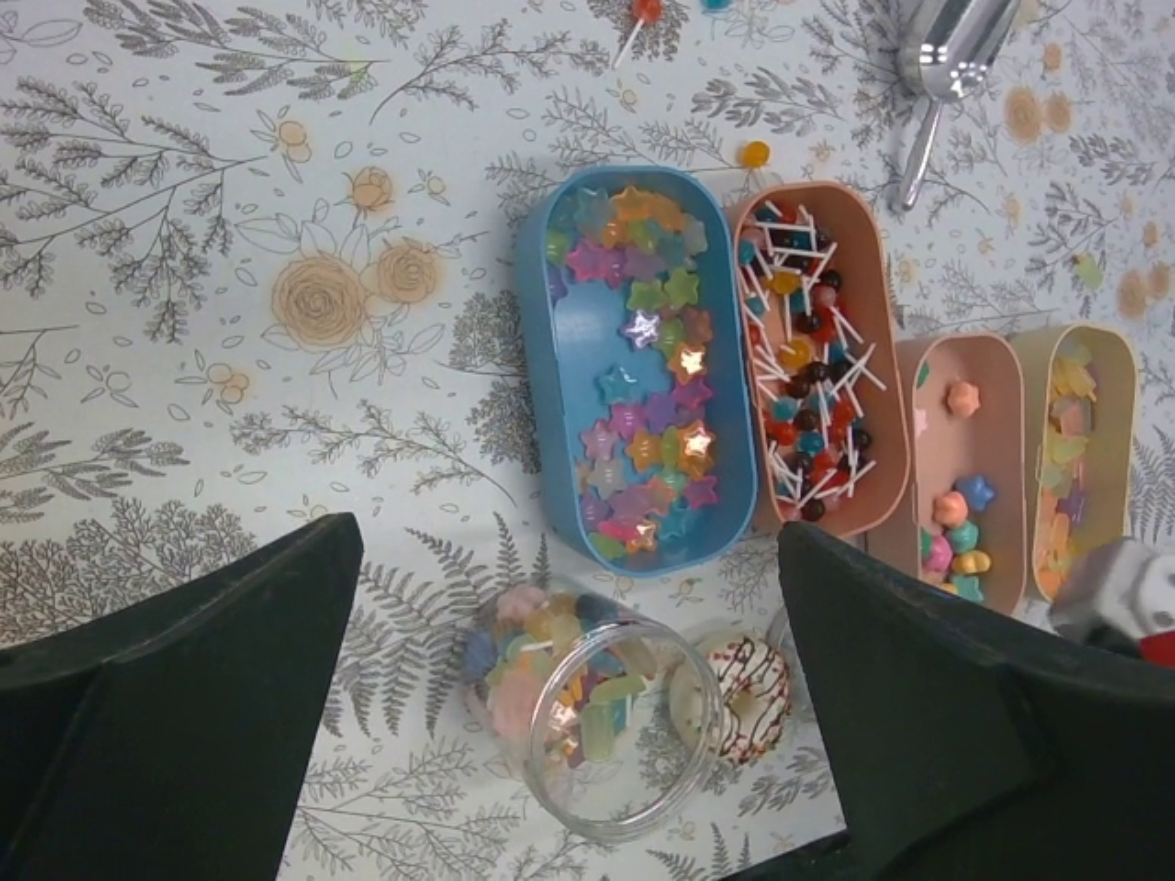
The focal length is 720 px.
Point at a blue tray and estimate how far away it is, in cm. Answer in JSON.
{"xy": [573, 338], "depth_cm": 36.0}
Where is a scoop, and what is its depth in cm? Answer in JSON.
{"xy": [951, 44], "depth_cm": 43.2}
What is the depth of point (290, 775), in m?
0.116
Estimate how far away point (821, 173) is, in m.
0.427
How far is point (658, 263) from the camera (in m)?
0.362
